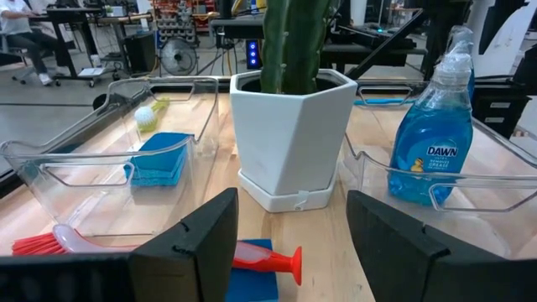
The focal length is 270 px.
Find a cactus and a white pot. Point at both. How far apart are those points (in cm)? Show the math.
Cactus: at (295, 17), depth ≈ 24.0 cm
White pot: at (289, 126), depth ≈ 26.4 cm
Gap across the image ≈ 9.5 cm
Depth gap = 26.4 - 24.0 = 2.4 cm
Total distance = √(gap across the image² + depth gap²) = √(9.5² + 2.4²) = 9.8 cm
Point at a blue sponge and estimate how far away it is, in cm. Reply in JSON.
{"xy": [252, 288], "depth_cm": 22.5}
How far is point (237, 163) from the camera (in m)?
0.394
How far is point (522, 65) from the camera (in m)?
0.688
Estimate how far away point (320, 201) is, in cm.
32.7
